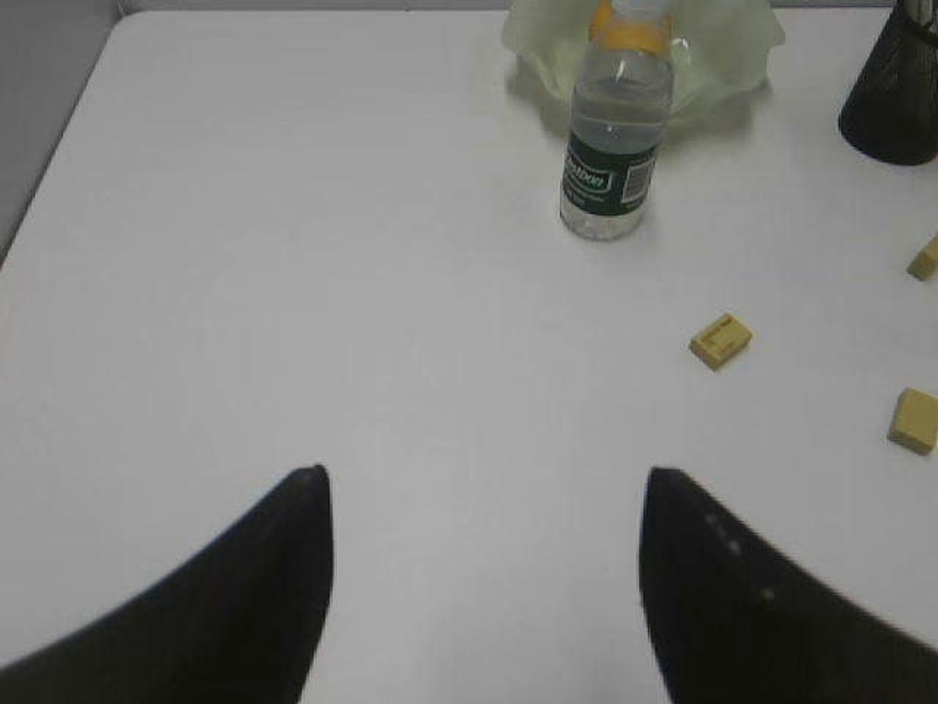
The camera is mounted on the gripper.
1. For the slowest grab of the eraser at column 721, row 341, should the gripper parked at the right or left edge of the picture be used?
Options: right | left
left
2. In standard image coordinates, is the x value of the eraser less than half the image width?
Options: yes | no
no
